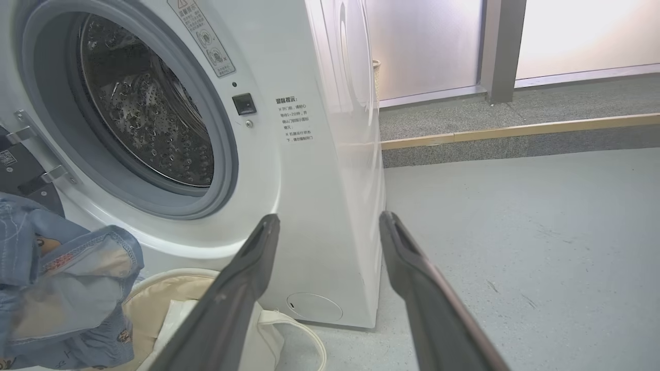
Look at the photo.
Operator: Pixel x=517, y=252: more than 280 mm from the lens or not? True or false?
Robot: True.
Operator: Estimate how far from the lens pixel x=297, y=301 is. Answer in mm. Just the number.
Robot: 471
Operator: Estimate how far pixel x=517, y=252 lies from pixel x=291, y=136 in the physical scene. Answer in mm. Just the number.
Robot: 605
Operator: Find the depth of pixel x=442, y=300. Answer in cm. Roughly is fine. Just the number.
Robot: 7
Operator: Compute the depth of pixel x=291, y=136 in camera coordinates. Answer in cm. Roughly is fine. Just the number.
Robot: 27
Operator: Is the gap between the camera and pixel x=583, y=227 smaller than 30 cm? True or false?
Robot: False.
